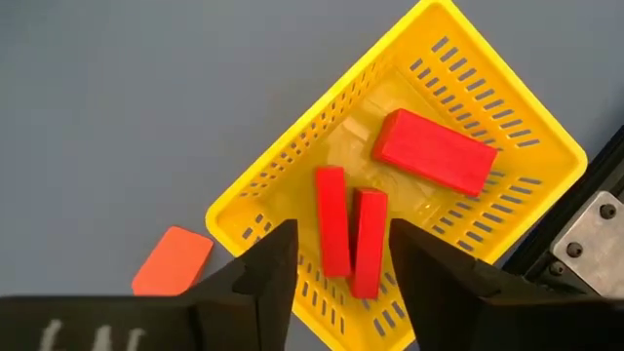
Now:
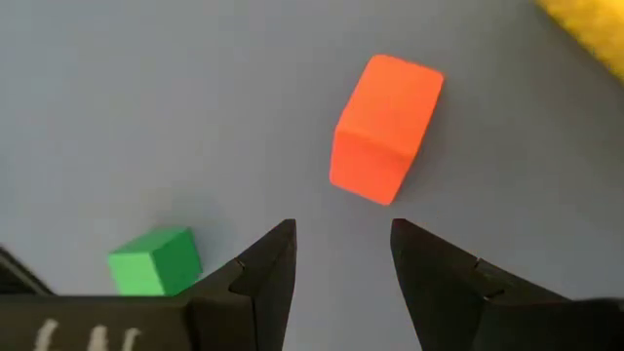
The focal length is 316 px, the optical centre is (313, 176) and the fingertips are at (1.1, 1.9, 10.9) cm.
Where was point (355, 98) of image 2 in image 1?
[150, 259]
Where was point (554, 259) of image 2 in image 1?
out of view
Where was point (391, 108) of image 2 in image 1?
[173, 266]
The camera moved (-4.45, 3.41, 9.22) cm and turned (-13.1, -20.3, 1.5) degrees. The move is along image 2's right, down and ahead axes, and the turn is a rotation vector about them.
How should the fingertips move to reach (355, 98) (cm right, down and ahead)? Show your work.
In image 1: (150, 259)
Lens distortion: small
Without the rotation = (150, 259) rotated by (13.1, 20.3, -1.5) degrees = (278, 182)
Parallax in y = 182 - 98 = 84 px
Pixels from centre = 182 - 176 = 6 px
Depth = (focal length * move down - pixels from centre * move ahead) / parallax = (316 * 3.41 - 6 * 9.22) / 84 = (1077.56 - 55.32) / 84 = 1022.24 / 84 = 12.2 cm
Right of the camera = (x - centre x) * depth / focal length = (355 - 313) * 12.2 / 316 = 1.6 cm
Down from the camera = (y - centre y) * depth / focal length = (98 - 176) * 12.2 / 316 = -3.0 cm
Offset = (right, down, depth) - fingertips = (1.6, -3.0, 12.2) - (1.1, 1.9, 10.9) = (0.5, -4.9, 1.3) cm
Between the fingers? no
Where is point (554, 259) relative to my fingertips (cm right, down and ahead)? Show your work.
In image 1: out of view, so can't triangulate
Depth ~ 13.0 cm
Right of the camera = (x - centre x) * depth / focal length = (554 - 313) * 13.0 / 316 = 9.9 cm
Down from the camera = (y - centre y) * depth / focal length = (259 - 176) * 13.0 / 316 = 3.4 cm
Offset = (right, down, depth) - fingertips = (9.9, 3.4, 13.0) - (1.1, 1.9, 10.9) = (8.8, 1.5, 2.1) cm
Between the fingers? no
